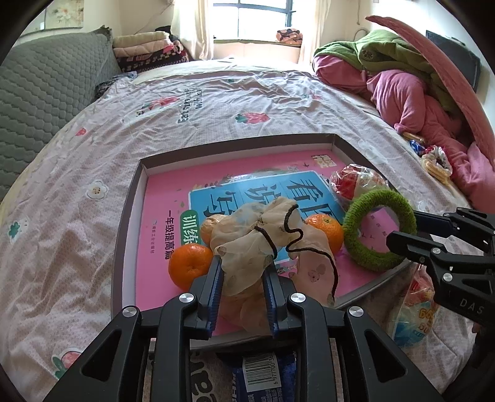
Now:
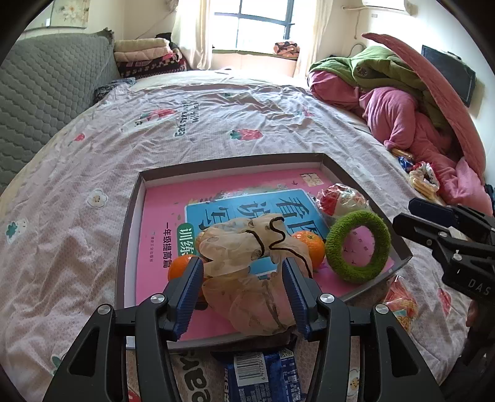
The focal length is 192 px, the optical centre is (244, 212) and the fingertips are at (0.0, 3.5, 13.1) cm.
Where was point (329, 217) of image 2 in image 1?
[347, 201]
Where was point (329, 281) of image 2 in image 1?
[350, 269]
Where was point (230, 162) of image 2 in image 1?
[236, 145]
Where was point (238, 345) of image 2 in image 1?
[248, 346]
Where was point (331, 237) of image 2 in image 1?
[347, 221]
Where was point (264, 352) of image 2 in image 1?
[277, 353]
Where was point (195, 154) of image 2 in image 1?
[199, 139]
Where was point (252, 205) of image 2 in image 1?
[261, 189]
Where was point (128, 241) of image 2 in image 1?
[127, 232]
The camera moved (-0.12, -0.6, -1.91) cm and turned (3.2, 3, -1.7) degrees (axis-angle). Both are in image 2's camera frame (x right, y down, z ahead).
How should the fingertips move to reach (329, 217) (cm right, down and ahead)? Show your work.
Match in image 1: (347, 201)
Lens distortion: too large to triangulate
Estimated depth: about 20.2 cm
Right of the camera: about 9.6 cm
Down from the camera: about 0.6 cm
Offset = (right, down, depth) - fingertips = (9.6, 0.6, 20.2) - (0.0, 3.5, 13.1) = (9.6, -2.9, 7.1) cm
If I closed now, would that point be between the fingertips? no
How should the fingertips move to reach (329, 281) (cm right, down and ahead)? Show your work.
Match in image 1: (350, 269)
Lens distortion: too large to triangulate
Estimated depth: about 17.0 cm
Right of the camera: about 8.5 cm
Down from the camera: about 7.0 cm
Offset = (right, down, depth) - fingertips = (8.5, 7.0, 17.0) - (0.0, 3.5, 13.1) = (8.5, 3.5, 3.9) cm
If I closed now, would that point be between the fingertips? no
